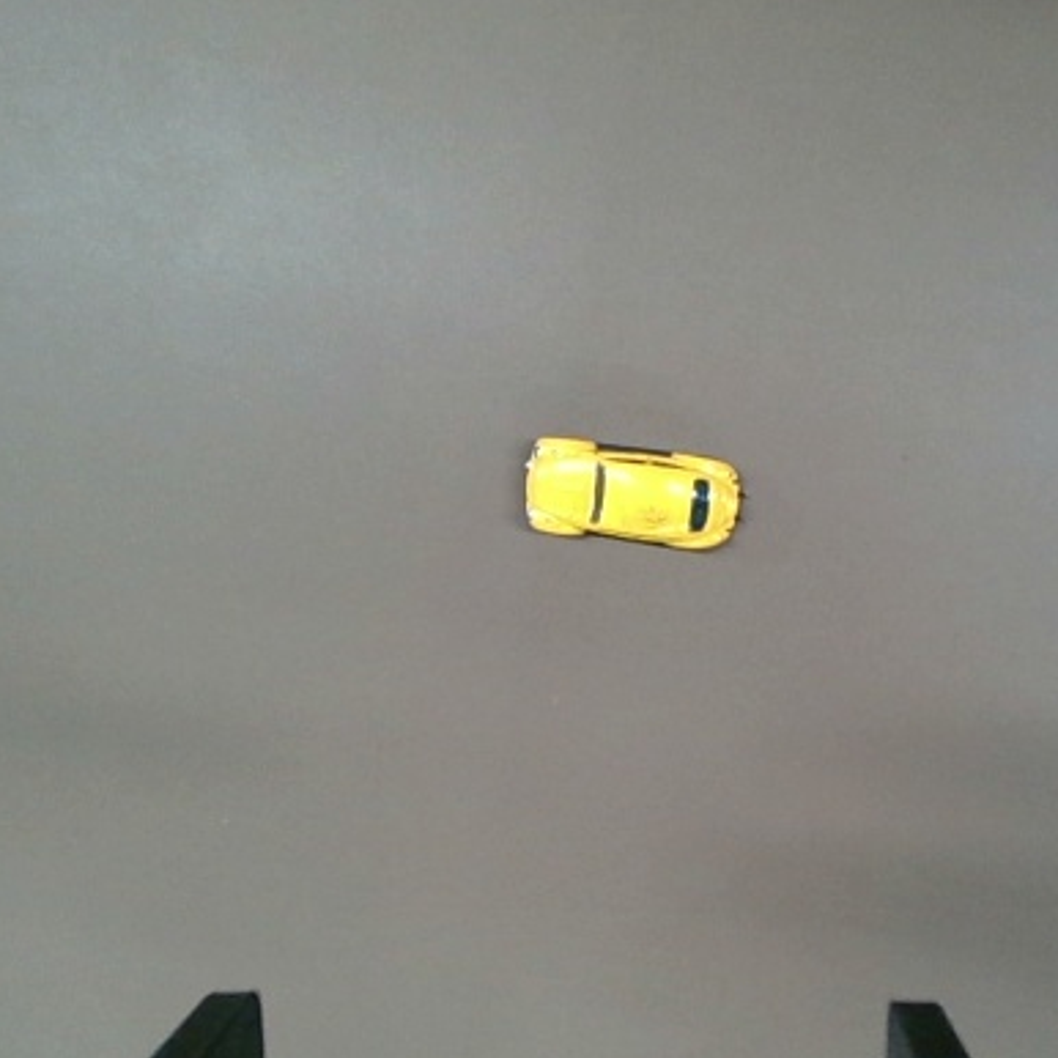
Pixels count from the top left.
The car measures 4 cm across.
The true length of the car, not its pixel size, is 11 cm.
